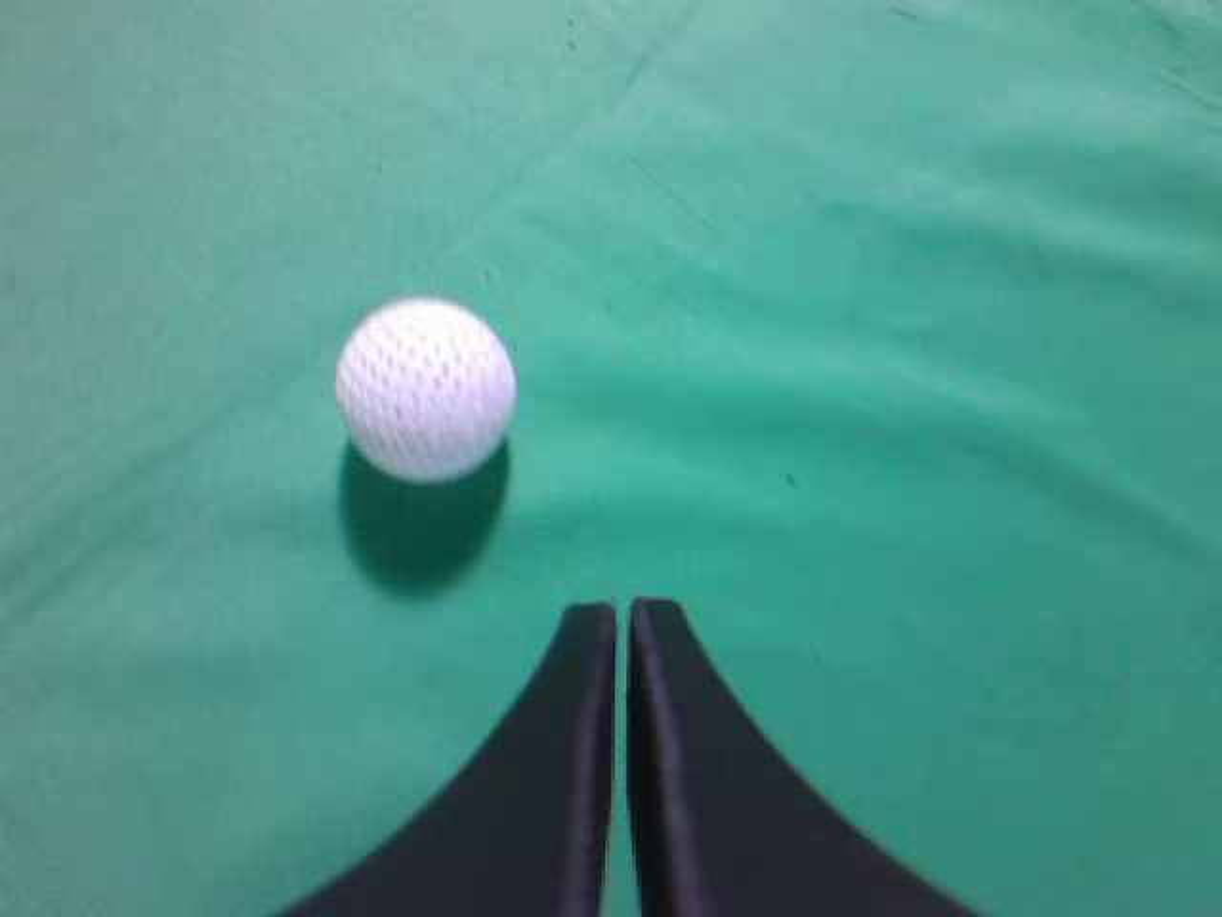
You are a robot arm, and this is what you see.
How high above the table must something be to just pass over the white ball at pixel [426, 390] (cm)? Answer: 4.1
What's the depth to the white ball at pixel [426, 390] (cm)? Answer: 19.4
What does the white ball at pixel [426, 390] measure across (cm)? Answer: 3.8
